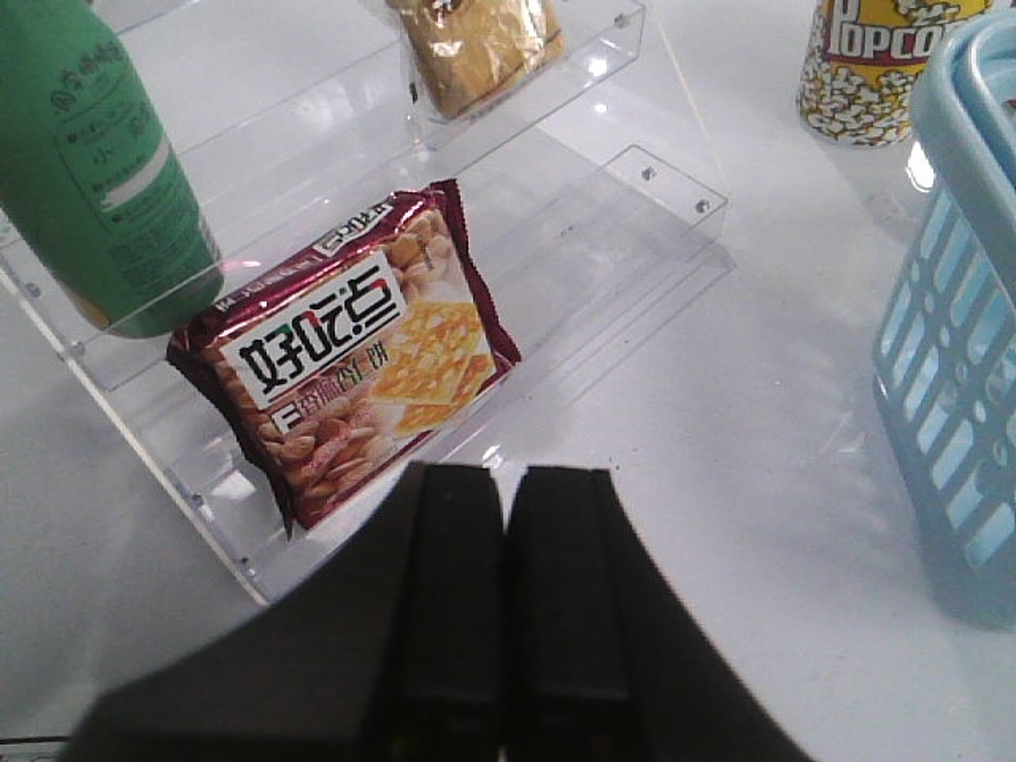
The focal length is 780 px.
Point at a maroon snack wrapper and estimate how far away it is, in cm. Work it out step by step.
Pixel: (346, 353)
Endpoints: (236, 434), (474, 264)
Span in the image = sqrt((474 - 236)**2 + (434 - 264)**2) = 292 px
Actual span ~ 13.6 cm
Depth = focal length * actual span / span in the image = 780 * 13.6 / 292 = 36.3 cm
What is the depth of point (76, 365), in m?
0.307
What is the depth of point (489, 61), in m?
0.398
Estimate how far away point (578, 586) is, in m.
0.086
